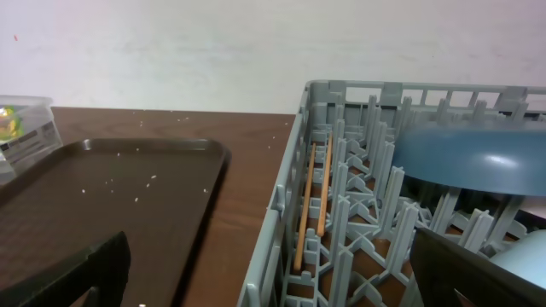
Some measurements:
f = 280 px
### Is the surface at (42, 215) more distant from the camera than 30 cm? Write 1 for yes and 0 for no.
1

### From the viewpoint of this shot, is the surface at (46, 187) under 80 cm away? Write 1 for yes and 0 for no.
1

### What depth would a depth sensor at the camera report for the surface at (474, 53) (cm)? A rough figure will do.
Approx. 50 cm

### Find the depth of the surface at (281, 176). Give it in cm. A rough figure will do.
Approx. 26 cm

